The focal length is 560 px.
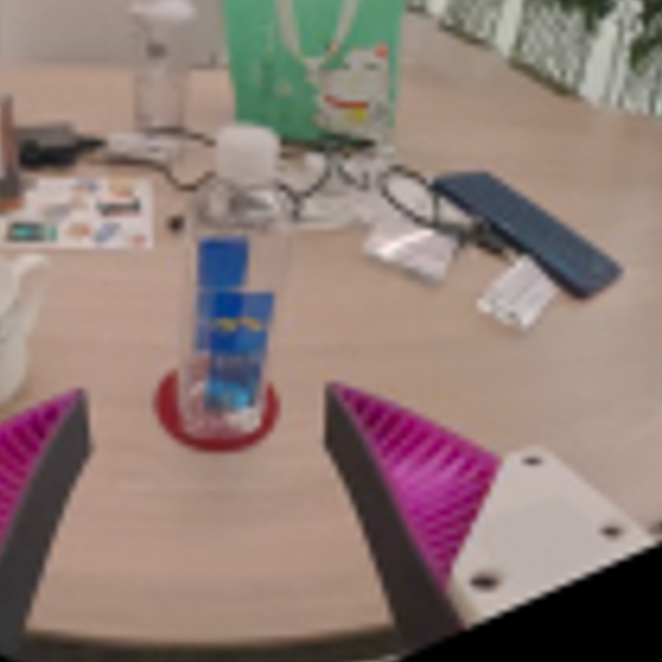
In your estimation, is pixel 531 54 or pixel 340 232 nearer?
pixel 340 232

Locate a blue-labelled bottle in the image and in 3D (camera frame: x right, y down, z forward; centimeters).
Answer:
(232,334), at (-5.1, 0.2, 28.9)

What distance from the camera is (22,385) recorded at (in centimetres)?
36.8

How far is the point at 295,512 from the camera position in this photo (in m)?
0.349

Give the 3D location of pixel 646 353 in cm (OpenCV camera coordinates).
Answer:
(34.7, 4.9, 53.4)

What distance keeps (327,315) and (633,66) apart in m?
2.784

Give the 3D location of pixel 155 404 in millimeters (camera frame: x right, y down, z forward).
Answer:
(-123, 57, 391)

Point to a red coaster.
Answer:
[213,442]

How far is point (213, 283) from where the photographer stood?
0.884 feet

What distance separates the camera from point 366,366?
46.4 centimetres

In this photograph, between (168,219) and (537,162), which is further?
(537,162)

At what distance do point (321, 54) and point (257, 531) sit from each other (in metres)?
0.619

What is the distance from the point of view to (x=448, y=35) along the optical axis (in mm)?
3472

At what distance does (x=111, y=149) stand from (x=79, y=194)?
0.108 metres

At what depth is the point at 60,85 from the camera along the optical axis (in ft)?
2.743

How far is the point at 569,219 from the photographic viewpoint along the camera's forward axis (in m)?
0.744

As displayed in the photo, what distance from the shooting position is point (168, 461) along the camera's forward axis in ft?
1.172

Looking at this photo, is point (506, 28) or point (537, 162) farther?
point (506, 28)

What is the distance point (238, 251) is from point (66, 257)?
1.019ft
